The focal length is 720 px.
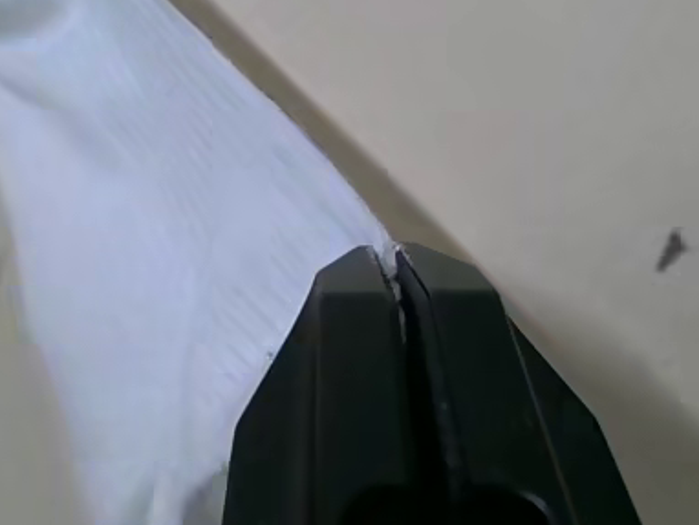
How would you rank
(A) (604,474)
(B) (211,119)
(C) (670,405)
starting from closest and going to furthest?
(A) (604,474) < (C) (670,405) < (B) (211,119)

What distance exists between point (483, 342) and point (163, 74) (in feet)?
0.365

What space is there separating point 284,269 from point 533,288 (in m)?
0.042

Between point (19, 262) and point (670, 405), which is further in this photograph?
point (19, 262)

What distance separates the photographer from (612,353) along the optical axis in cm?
11.5

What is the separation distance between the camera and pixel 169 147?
0.482ft

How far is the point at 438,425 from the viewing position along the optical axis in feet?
0.214

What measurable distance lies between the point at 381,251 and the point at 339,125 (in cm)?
4.9

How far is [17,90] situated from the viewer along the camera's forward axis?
179 millimetres

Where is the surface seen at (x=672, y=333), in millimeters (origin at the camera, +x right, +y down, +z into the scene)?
(50, 11, 112)

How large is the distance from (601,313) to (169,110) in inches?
3.73

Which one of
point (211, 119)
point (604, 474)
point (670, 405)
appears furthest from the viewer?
point (211, 119)

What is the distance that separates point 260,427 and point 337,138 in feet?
0.288

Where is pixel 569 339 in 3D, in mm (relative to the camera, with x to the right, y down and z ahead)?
(35, 12, 118)

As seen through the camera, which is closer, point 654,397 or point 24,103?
point 654,397

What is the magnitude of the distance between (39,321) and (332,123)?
0.078m

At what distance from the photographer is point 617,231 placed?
4.70 inches

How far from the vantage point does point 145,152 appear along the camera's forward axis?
0.494 ft

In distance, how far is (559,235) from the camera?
0.123 metres

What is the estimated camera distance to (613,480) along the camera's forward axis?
0.207ft

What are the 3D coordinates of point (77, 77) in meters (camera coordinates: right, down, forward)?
(-0.066, -0.045, 0.169)

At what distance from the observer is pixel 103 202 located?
0.154 m

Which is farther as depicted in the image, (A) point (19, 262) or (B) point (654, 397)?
(A) point (19, 262)
